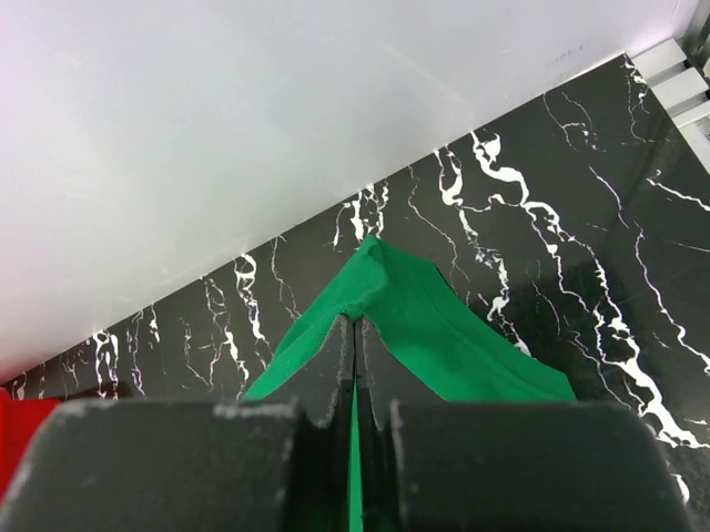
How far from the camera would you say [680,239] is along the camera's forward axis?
0.961 feet

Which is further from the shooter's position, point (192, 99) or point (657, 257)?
point (657, 257)

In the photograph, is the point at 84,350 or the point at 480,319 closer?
the point at 480,319

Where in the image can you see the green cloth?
[444, 333]

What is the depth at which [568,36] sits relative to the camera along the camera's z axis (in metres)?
0.295

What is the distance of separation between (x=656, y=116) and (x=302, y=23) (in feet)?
0.860

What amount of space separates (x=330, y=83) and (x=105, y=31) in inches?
4.76

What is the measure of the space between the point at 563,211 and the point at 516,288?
0.068 m

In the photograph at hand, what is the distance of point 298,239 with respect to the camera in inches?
16.54

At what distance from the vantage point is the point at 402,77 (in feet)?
0.920

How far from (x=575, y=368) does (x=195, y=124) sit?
30.0cm

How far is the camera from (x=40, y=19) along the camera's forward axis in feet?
0.584

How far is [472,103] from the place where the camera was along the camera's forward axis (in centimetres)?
33.3

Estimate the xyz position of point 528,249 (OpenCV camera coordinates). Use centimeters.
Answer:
(13.0, -1.6, 33.2)

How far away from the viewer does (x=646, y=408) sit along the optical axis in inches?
11.17

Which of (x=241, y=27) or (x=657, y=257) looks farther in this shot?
(x=657, y=257)

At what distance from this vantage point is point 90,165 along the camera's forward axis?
262 mm

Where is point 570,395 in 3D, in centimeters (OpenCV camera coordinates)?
(14.6, 8.6, 29.8)
